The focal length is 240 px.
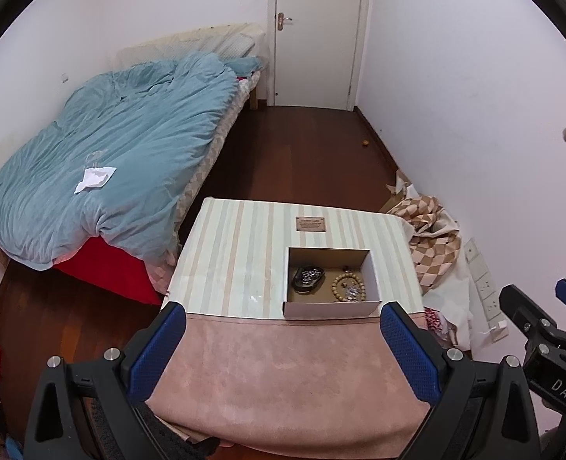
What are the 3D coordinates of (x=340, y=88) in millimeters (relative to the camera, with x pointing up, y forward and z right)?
(1483, 2153, 600)

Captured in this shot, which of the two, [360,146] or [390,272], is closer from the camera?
[390,272]

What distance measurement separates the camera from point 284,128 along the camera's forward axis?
195.7 cm

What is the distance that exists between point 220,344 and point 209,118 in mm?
806

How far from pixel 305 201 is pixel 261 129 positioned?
962mm

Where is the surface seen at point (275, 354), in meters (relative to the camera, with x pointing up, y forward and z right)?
(-0.229, 0.398, -0.014)

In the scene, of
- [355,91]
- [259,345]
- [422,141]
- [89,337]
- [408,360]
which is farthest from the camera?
[355,91]

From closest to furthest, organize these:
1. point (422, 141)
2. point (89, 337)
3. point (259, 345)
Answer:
point (259, 345) < point (89, 337) < point (422, 141)

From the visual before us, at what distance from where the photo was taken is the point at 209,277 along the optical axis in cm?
50.0

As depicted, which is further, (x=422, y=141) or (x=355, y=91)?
(x=355, y=91)

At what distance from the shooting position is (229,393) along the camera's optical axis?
342 mm

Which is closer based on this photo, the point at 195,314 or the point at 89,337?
the point at 195,314

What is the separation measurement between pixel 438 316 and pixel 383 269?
1.375ft

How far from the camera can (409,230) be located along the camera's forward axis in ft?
2.275

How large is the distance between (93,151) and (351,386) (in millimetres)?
1089

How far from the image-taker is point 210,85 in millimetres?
1071

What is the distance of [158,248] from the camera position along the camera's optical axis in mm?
525

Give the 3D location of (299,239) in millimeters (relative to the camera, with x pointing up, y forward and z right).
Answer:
(-23, 578, 40)

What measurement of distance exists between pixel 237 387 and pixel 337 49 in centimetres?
258.7

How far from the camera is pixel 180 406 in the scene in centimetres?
31.2

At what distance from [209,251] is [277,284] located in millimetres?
181

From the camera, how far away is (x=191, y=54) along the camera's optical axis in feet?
4.799

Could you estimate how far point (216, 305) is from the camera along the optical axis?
457mm
